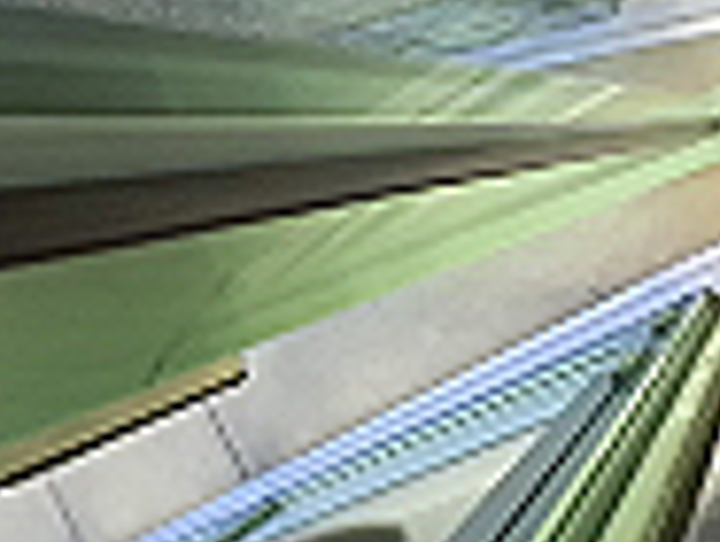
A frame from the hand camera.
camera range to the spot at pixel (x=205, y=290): 17.2 cm
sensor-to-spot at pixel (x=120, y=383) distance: 16.1 cm
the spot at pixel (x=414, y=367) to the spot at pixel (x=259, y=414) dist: 32.1 cm
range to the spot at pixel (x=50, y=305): 15.0 cm
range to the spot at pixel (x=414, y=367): 114.8 cm
